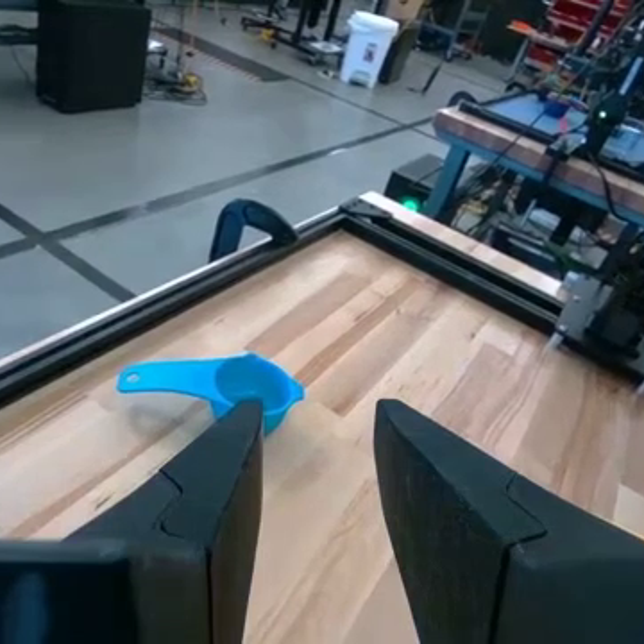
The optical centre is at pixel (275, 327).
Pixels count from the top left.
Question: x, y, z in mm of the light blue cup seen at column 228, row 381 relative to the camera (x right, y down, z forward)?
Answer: (-35, 43, 454)

